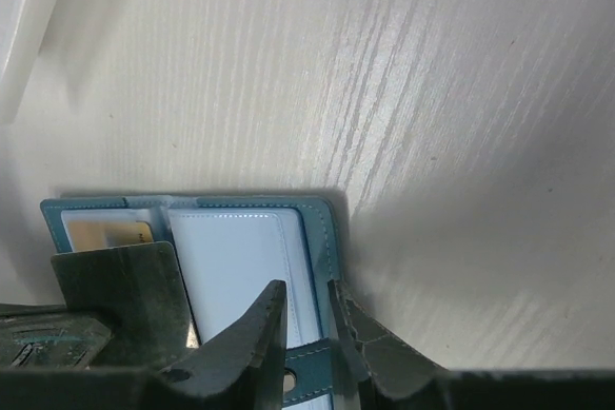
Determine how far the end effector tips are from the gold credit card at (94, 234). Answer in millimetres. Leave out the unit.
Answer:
114
